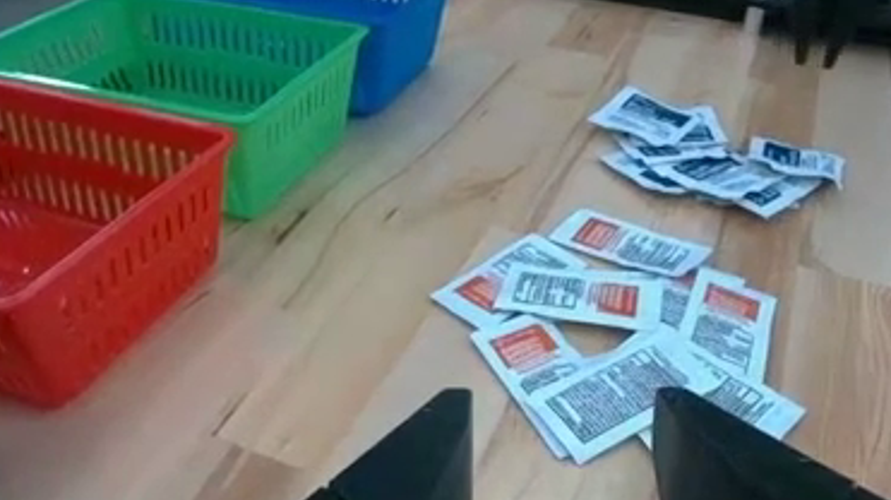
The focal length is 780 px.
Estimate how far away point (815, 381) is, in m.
0.280
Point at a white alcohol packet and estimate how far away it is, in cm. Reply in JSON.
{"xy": [601, 236], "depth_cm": 34.4}
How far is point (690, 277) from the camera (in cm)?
32.1
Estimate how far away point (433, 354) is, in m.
0.283
